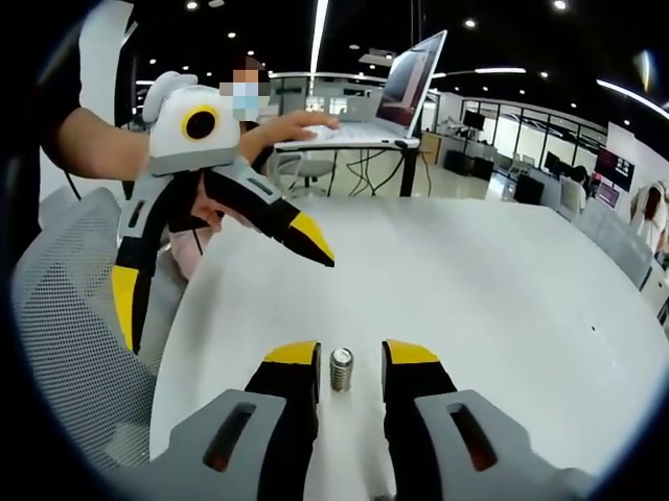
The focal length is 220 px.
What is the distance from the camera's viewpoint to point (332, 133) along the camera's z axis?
0.427 meters

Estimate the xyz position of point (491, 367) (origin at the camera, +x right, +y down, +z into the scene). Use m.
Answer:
(0.152, 0.127, 0.165)

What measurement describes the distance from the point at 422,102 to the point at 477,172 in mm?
4941

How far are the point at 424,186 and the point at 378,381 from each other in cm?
347.5

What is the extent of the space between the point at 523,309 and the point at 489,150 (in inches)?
218.79

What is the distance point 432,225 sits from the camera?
416mm

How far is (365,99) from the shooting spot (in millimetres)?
4677

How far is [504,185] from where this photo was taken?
13.181ft

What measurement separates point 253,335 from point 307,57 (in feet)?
19.831

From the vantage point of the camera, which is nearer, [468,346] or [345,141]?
[468,346]

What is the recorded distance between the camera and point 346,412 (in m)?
0.139

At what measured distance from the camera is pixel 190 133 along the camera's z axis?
11.2 cm

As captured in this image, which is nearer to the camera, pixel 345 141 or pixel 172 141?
pixel 172 141

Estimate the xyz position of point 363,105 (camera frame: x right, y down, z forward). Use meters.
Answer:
(0.478, -3.503, 4.745)

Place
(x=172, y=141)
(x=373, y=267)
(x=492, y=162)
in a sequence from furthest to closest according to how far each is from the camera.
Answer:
(x=492, y=162) > (x=373, y=267) > (x=172, y=141)

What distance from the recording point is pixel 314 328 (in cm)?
21.1

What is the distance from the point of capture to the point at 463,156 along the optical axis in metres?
3.982
